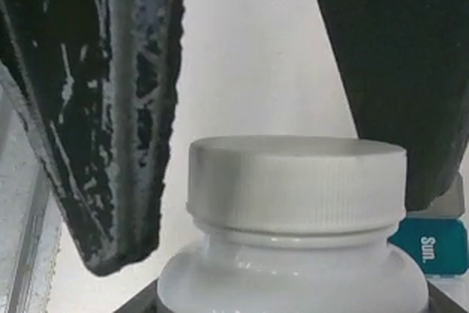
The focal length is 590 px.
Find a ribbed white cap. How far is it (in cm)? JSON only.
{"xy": [259, 184], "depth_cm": 9.2}
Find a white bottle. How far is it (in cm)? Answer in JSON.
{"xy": [292, 312], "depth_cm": 8.9}
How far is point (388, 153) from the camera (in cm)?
9.9
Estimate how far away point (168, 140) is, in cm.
7.4
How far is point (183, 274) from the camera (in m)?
0.104
